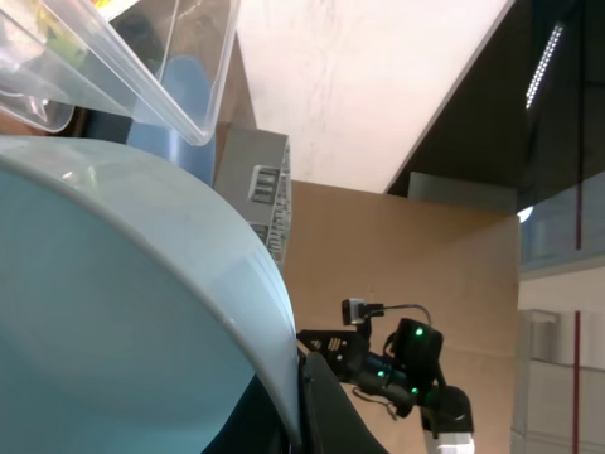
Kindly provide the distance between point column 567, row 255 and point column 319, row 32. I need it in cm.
~211.0 centimeters
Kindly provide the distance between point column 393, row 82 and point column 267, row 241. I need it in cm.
~34.4 centimeters
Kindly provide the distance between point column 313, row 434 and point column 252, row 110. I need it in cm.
~84.0 centimeters
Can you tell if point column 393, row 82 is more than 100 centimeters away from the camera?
no
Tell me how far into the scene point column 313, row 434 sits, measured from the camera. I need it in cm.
Its depth is about 5.9 centimeters.
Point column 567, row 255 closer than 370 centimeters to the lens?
yes
